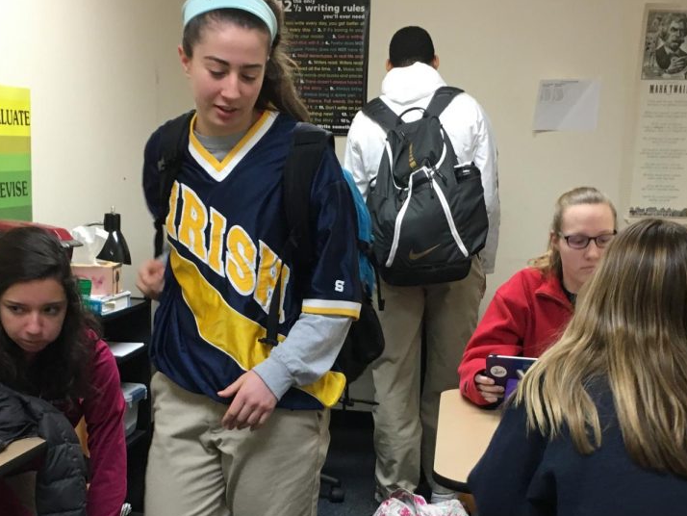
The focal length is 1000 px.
The range from the camera to the eyeglasses seen at x=587, y=239 is two hundred fifty-six centimetres.
The range from the camera to the smartphone with teal case seen at x=507, y=370 is two hundred thirty-eight centimetres.
The range from the camera to the boy with backpack seen at x=421, y=243 is three hundred seventeen centimetres.
The range from the camera to the plastic storage bin seen at x=132, y=403 is three hundred thirty-five centimetres.
The range from the camera to the light blue headband seen at x=230, y=2 is one hundred ninety-seven centimetres.
The range from the camera to point x=75, y=13 is three hundred twenty-eight centimetres.
The distance between the lens and point x=410, y=162 is three hundred twenty-six centimetres.
